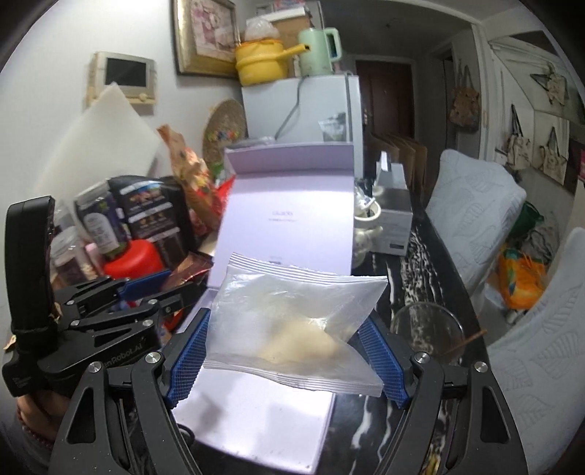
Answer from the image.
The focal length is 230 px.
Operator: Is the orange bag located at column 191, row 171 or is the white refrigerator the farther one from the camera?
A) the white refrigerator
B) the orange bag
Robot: A
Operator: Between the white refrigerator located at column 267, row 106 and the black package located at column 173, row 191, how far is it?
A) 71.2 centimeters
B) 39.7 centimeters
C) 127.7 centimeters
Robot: A
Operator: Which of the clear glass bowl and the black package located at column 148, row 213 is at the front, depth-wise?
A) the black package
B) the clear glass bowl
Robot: B
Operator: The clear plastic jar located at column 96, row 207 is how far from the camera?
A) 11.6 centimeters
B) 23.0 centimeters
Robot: B
